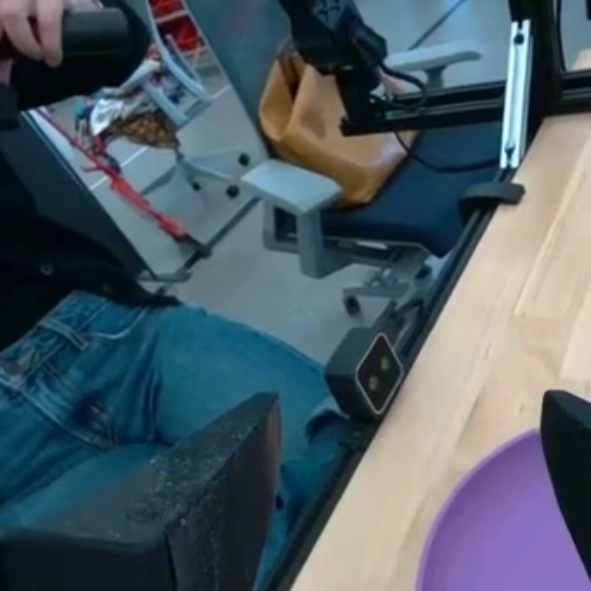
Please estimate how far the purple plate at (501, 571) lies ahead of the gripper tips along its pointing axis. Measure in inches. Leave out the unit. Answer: 4.8
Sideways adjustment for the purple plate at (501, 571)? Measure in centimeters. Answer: right 5.9
